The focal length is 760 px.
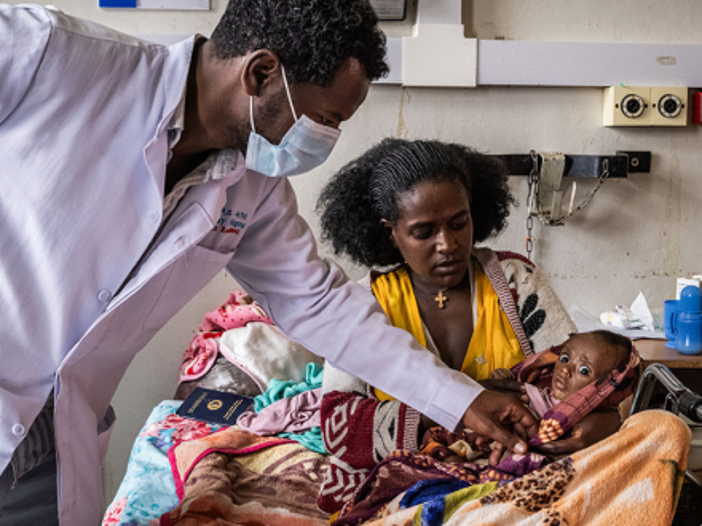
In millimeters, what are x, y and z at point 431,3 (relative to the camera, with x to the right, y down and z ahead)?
(334, -1070, 3151)

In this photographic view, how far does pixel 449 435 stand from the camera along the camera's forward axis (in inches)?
74.1

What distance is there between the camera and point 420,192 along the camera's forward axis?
2203mm

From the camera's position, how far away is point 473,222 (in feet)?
8.10

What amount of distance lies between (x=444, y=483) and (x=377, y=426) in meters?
0.39

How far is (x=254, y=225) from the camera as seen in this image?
5.99 ft

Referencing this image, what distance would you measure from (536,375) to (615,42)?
1.91 meters

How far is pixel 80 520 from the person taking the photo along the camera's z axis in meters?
1.45

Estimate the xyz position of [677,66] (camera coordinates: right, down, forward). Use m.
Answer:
(1.40, -0.85, 3.24)

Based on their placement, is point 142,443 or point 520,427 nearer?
point 520,427

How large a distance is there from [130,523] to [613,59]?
8.52 feet

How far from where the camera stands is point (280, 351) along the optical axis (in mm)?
2904

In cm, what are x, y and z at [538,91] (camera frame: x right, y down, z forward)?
(81, -74, 327)

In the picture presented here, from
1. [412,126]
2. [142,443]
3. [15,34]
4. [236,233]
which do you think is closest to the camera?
[15,34]

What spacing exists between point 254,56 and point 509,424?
964mm

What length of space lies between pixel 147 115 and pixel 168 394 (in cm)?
217

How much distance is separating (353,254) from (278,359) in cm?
60

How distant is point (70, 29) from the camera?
140 centimetres

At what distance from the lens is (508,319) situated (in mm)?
2218

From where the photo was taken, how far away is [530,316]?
87.8 inches

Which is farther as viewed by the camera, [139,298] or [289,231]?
[289,231]

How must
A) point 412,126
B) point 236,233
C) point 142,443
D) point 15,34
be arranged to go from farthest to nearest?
point 412,126 → point 142,443 → point 236,233 → point 15,34

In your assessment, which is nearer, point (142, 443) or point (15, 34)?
point (15, 34)
